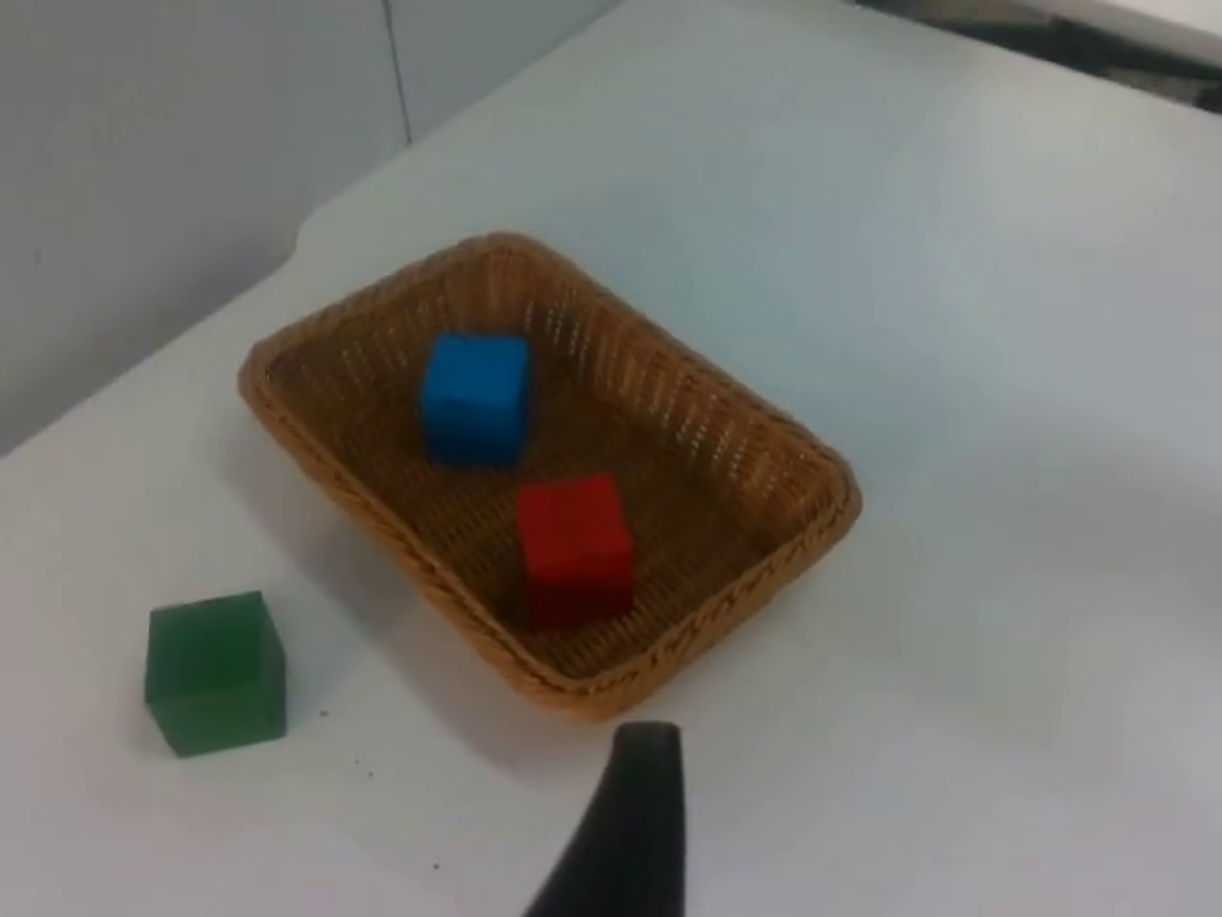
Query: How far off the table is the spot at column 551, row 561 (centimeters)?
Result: Its height is 6.1 cm.
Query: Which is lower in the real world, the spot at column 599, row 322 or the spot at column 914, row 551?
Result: It's the spot at column 914, row 551.
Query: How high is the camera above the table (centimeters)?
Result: It's 47.7 cm up.
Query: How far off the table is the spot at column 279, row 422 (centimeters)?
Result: It's 6.7 cm up.
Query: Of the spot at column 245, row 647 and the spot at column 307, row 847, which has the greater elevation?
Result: The spot at column 245, row 647 is higher.
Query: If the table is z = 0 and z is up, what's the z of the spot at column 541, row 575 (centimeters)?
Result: Its height is 5.5 cm.
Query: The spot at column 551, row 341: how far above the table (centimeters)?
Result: It's 2.6 cm up.
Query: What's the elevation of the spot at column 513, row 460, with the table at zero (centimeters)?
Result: Its height is 1.8 cm.
